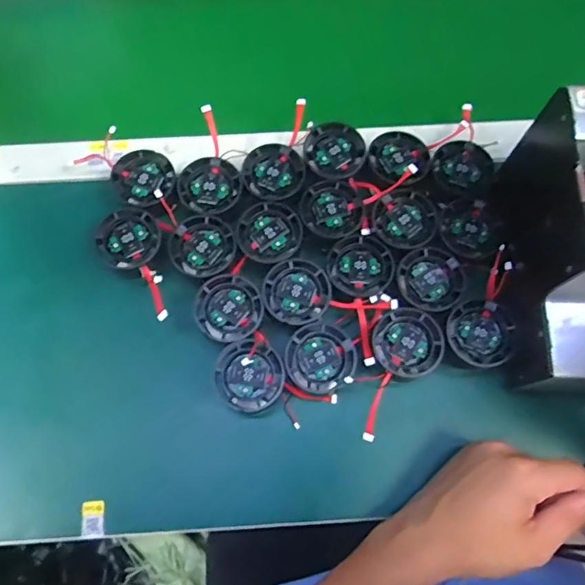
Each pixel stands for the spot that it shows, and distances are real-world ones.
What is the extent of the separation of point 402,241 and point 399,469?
0.180m

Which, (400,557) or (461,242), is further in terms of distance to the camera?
(461,242)

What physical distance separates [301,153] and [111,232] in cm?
17.1

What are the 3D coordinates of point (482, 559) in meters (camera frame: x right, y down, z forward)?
(0.121, 0.170, 0.333)

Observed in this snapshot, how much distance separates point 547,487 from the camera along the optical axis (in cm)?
33.5

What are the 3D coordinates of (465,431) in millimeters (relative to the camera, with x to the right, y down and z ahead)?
(140, 112, 421)

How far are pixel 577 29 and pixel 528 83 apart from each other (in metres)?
0.202

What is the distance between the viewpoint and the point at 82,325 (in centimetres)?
44.2

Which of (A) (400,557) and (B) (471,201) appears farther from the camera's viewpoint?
(B) (471,201)

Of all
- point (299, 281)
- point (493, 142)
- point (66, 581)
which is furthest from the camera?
point (66, 581)

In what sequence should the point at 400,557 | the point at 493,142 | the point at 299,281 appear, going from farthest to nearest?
1. the point at 493,142
2. the point at 299,281
3. the point at 400,557

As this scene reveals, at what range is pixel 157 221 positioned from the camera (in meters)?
0.427

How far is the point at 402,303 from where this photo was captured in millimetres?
402

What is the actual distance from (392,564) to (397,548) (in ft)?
0.034

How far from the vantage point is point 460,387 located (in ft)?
1.395

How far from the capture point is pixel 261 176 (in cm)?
44.0

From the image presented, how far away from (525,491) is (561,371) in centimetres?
8.2

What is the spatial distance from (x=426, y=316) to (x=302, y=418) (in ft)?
0.423

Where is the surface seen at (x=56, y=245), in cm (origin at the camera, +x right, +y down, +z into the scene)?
(-20.8, -4.1, 45.8)

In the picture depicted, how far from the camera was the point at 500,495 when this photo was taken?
33.2 centimetres

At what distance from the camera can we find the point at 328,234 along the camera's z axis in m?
0.429

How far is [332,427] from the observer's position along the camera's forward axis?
0.417 m
